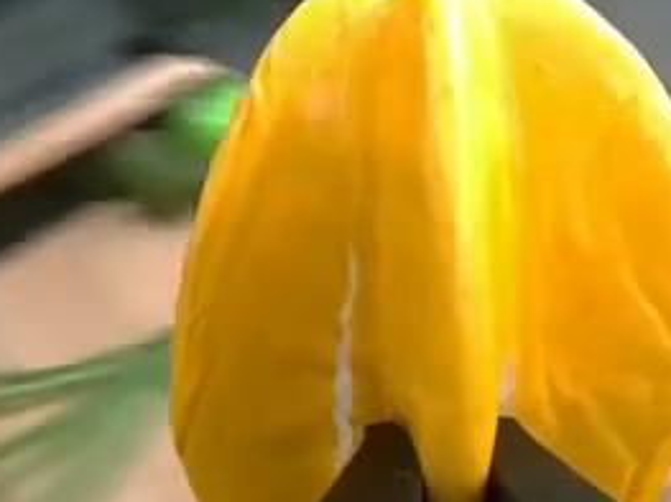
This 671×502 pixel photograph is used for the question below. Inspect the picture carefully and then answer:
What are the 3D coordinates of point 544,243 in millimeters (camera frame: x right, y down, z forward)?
(28, -1, 111)

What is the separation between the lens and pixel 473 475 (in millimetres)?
88

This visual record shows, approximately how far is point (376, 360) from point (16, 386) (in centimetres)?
51.4

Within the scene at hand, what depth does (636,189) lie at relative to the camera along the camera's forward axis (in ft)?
0.367

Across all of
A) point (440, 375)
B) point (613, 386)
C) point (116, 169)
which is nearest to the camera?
point (440, 375)

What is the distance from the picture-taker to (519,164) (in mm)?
109

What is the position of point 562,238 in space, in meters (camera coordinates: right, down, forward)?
(0.031, -0.002, 0.111)

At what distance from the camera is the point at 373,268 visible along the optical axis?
0.339 feet

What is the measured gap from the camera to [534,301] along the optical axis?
111 millimetres

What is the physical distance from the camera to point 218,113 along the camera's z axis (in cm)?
66.4

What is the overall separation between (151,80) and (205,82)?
0.070m

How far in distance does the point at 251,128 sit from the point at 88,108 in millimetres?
783

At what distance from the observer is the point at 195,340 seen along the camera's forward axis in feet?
0.384

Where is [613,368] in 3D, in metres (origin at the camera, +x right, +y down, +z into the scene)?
(0.039, 0.017, 0.114)

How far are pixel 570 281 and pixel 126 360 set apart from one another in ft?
1.561

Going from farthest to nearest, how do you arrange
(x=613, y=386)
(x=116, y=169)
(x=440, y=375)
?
(x=116, y=169) → (x=613, y=386) → (x=440, y=375)

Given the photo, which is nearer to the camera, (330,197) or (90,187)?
(330,197)

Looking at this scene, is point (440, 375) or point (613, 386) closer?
point (440, 375)

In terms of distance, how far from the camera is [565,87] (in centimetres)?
11.1

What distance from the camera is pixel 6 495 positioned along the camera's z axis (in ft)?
1.609

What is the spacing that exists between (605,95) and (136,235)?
1.954 ft
